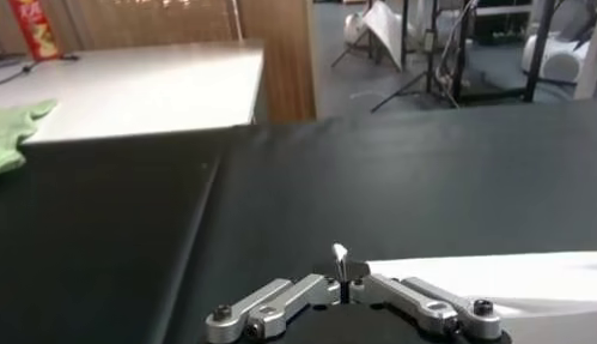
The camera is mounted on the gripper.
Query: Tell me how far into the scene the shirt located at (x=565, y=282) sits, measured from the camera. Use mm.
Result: 308 millimetres
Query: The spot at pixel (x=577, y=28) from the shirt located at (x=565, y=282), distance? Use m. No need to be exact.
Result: 3.11 metres
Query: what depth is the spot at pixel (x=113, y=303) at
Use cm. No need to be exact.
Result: 35 centimetres
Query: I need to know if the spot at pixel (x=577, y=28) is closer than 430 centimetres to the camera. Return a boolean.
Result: True
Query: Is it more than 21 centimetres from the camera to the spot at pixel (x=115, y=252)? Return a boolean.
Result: True
